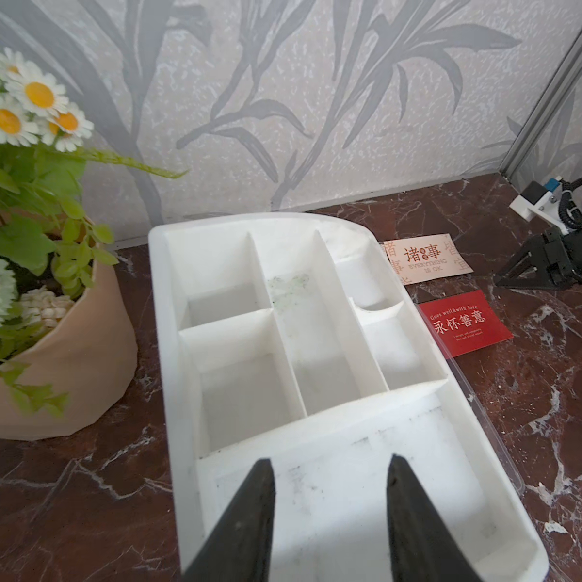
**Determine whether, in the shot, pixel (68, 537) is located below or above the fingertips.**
Pixel (68, 537) appears below the fingertips in the shot.

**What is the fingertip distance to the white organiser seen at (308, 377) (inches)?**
Around 5 inches, I'd say.

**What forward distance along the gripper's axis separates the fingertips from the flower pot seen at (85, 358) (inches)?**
Roughly 7 inches.

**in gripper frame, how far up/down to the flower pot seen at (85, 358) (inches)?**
The gripper should go 4 inches down.

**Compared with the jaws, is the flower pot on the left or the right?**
Confirmed: left.

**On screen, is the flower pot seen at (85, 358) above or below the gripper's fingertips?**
In the photo, the flower pot seen at (85, 358) is above the gripper's fingertips.

